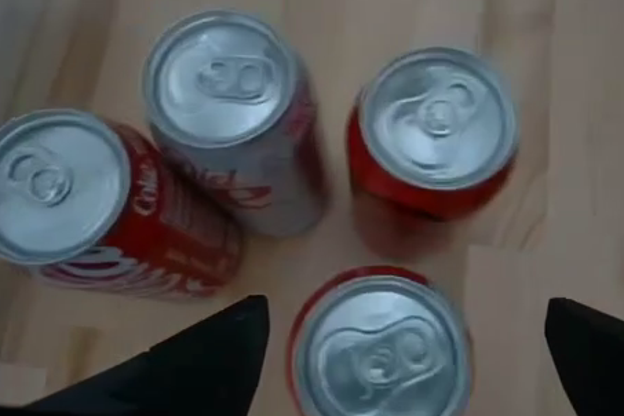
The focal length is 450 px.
From the camera's viewpoint, on which side of the silver can at <233, 116> is the red can at <380, 361> not located: right or left? left
Which direction, left or right, is a sideways-moving arm going if it passes over the red can at <380, 361> before the silver can at <233, 116>? left
